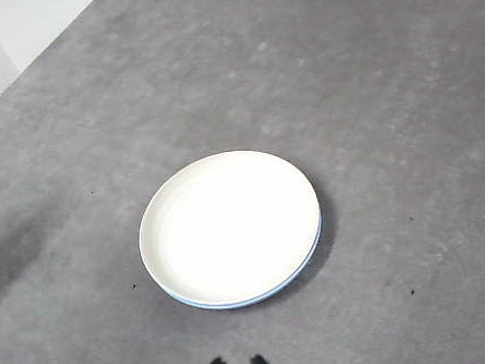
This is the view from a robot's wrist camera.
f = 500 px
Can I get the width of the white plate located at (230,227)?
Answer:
About 200mm.
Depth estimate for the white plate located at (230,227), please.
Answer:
About 569mm.
